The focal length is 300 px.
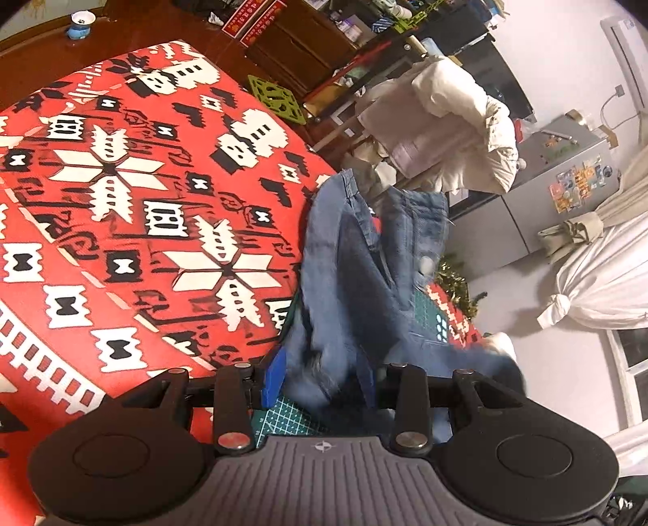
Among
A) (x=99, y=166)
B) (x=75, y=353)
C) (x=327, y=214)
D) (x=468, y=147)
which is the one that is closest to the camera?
(x=75, y=353)

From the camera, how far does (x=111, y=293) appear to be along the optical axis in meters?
0.157

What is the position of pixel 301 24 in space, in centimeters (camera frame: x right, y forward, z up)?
(-12.1, 120.0, 142.3)

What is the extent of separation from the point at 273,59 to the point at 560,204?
1.886 metres

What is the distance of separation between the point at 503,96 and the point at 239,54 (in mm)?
1468

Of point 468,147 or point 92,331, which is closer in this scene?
point 92,331

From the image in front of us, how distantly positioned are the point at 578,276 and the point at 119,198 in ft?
6.200

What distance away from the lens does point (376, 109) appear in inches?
34.93

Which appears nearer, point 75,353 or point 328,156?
point 75,353

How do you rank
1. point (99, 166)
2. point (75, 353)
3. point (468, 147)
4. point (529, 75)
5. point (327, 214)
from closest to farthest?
point (75, 353) < point (99, 166) < point (327, 214) < point (468, 147) < point (529, 75)

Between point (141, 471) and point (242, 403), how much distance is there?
36 millimetres

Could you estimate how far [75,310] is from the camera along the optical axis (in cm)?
13.5

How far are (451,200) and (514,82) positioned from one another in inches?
38.25

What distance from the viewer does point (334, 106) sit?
146.1 centimetres

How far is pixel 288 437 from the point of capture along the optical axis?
0.061 meters

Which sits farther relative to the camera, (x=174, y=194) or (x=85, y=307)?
(x=174, y=194)

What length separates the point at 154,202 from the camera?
0.201 m

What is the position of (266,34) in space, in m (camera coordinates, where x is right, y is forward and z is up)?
(-0.332, 1.284, 1.437)

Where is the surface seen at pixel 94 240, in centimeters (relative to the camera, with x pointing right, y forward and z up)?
(-15.3, 15.8, 2.8)

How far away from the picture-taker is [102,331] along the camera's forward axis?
0.145 metres

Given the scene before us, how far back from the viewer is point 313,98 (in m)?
1.466

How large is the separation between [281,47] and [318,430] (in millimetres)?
1844

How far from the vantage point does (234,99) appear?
31.9 cm
